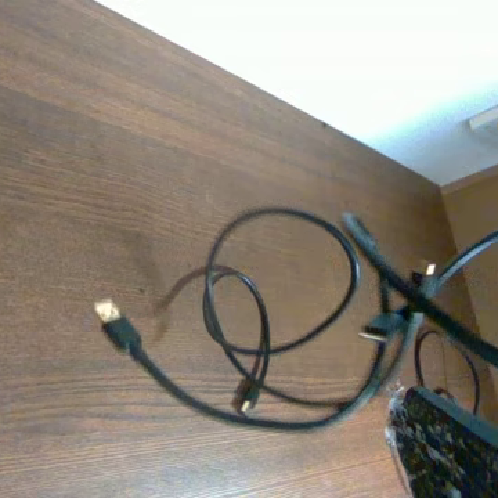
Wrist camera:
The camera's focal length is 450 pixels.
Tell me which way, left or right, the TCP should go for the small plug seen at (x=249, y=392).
right
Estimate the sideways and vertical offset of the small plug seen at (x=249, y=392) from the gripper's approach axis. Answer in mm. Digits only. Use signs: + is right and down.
[56, 252]
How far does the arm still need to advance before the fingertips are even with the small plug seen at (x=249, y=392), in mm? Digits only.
268
